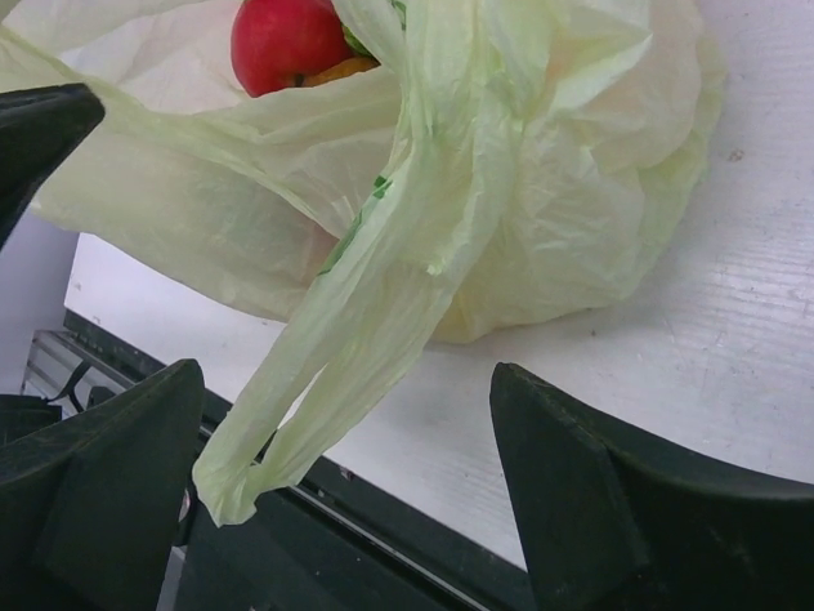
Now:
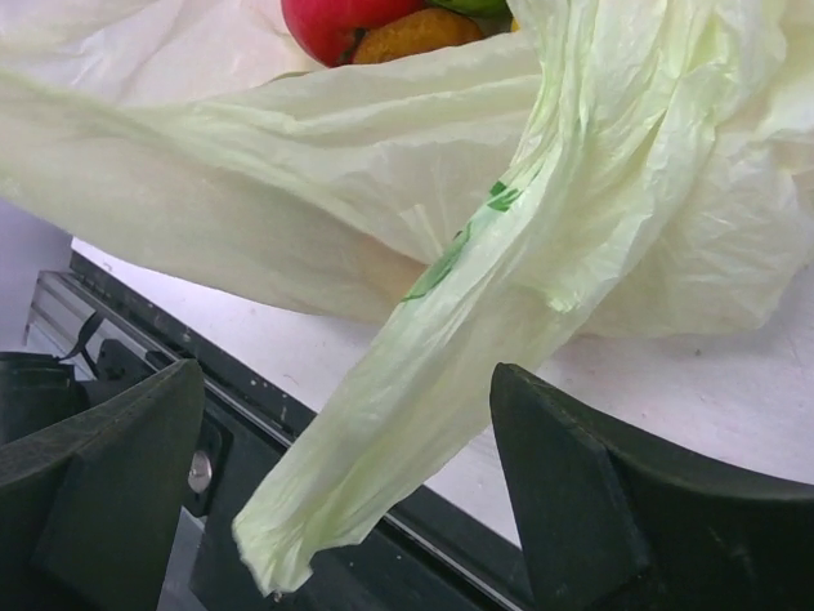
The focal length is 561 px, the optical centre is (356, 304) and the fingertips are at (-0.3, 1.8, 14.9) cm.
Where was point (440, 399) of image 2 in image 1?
[354, 363]
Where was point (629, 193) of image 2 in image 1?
[473, 179]
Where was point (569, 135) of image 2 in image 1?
[421, 137]
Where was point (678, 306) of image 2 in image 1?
[540, 275]
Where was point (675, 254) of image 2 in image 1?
[523, 226]
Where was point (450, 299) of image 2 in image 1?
[344, 269]
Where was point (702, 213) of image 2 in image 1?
[530, 187]
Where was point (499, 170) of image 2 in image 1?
[382, 167]
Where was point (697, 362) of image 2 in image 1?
[593, 341]
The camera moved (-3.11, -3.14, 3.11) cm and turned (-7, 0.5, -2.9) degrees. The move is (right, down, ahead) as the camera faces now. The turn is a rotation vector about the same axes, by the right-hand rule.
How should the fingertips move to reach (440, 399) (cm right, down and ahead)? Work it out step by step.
In image 1: (354, 363)
Lens distortion: small
Without the rotation = (354, 363) rotated by (7, -0.5, 2.9) degrees = (348, 294)
Disparity in y = 294 - 399 = -105 px
Pixels from centre = 294 - 304 = -10 px
Depth = (focal length × move down - pixels from centre × move ahead) / disparity = (561 × (-3.14) - (-10) × 3.11) / (-105) = (-1761.54 - (-31.1)) / (-105) = -1730.44 / (-105) = 16.5 cm
Right of the camera = (x - centre x) × depth / focal length = (440 - 356) × 16.5 / 561 = 2.5 cm
Down from the camera = (y - centre y) × depth / focal length = (399 - 304) × 16.5 / 561 = 2.8 cm
From the fingertips = (right, down, depth) - fingertips = (2.5, 2.8, 16.5) - (-0.3, 1.8, 14.9) = (2.8, 1.0, 1.6) cm
Between the fingers? no
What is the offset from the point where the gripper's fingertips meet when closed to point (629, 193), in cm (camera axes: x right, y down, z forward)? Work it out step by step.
In image 1: (473, 179)
Lens distortion: small
Without the rotation = (473, 179) rotated by (7, -0.5, 2.9) degrees = (480, 111)
Disparity in x = 480 - 629 = -149 px
Pixels from centre = 480 - 356 = 124 px
Depth = (focal length × move right - pixels from centre × move ahead) / disparity = (561 × (-3.11) - 124 × 3.11) / (-149) = (-1744.71 - 385.64) / (-149) = -2130.35 / (-149) = 14.3 cm
Right of the camera = (x - centre x) × depth / focal length = (629 - 356) × 14.3 / 561 = 7.0 cm
Down from the camera = (y - centre y) × depth / focal length = (193 - 304) × 14.3 / 561 = -2.8 cm
From the fingertips = (right, down, depth) - fingertips = (7.0, -2.8, 14.3) - (-0.3, 1.8, 14.9) = (7.3, -4.6, -0.6) cm
Between the fingers? no
